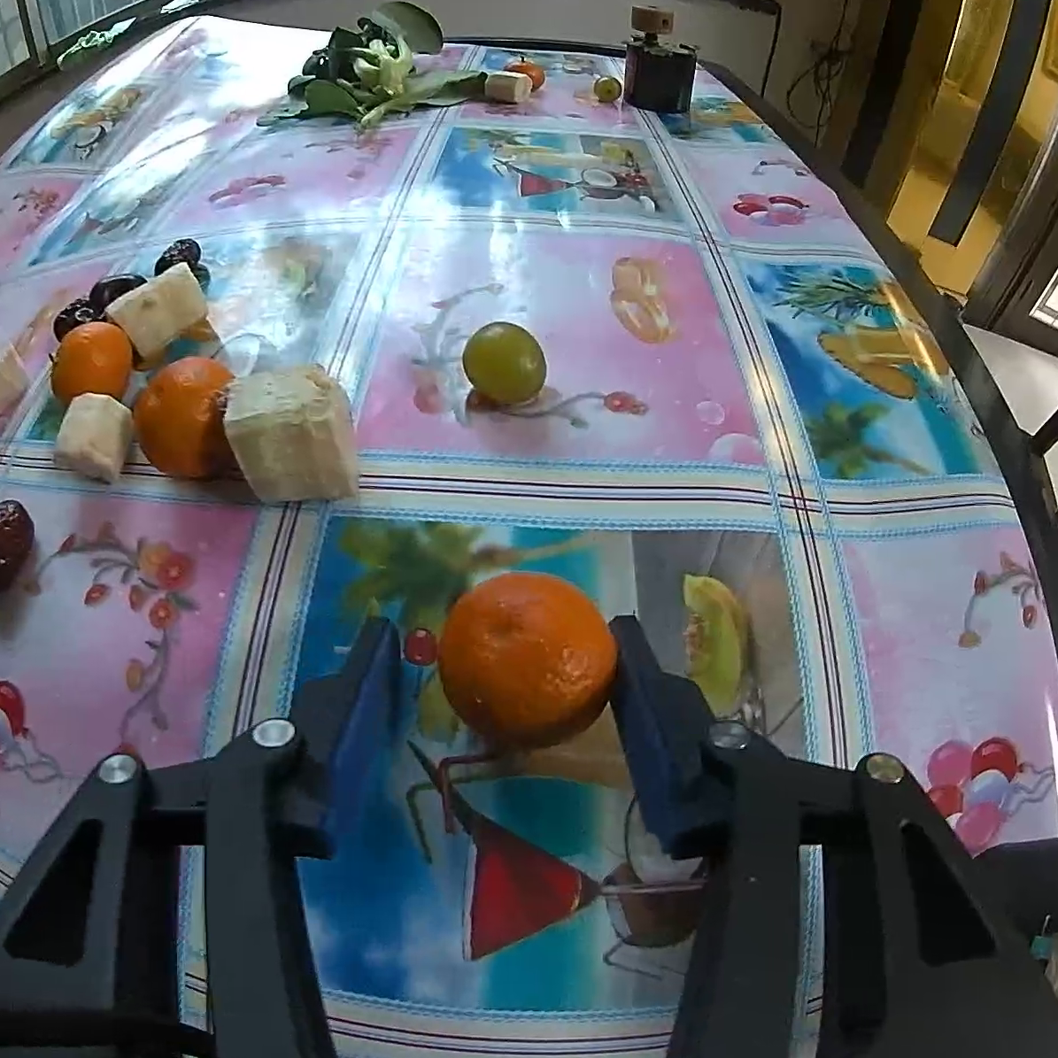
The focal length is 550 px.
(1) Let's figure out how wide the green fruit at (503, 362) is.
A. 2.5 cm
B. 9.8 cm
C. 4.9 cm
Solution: A.
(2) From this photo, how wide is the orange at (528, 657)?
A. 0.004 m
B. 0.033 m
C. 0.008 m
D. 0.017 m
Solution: B.
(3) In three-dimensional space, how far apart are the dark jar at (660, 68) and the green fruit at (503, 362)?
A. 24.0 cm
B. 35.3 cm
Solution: B.
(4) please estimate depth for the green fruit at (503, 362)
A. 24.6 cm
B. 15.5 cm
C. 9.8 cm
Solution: B.
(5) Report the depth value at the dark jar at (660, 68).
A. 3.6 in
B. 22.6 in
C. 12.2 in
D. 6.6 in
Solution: C.
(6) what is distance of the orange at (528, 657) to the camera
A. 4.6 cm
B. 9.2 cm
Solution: B.
